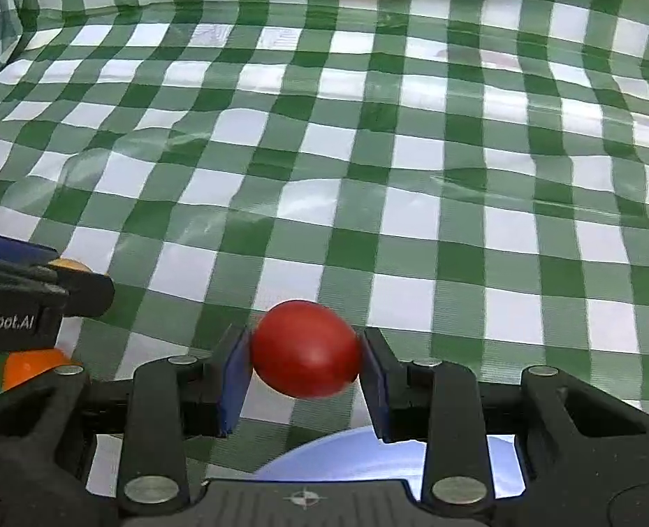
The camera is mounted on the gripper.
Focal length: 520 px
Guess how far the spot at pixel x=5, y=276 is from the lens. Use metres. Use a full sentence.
The estimated depth of the spot at pixel x=5, y=276 from the camera is 0.126 metres.
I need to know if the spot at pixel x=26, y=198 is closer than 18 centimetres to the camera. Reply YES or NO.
NO
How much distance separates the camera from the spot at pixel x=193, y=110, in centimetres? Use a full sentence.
The depth of the spot at pixel x=193, y=110 is 36.0 centimetres.
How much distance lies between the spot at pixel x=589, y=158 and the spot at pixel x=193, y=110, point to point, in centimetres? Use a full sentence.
The straight-line distance between the spot at pixel x=589, y=158 and the spot at pixel x=193, y=110 is 28.8 centimetres.
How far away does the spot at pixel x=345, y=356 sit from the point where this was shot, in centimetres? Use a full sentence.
From where the picture was taken, the spot at pixel x=345, y=356 is about 13.7 centimetres away.
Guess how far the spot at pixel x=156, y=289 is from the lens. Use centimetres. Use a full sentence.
In camera coordinates, the spot at pixel x=156, y=289 has a depth of 28.1 centimetres.
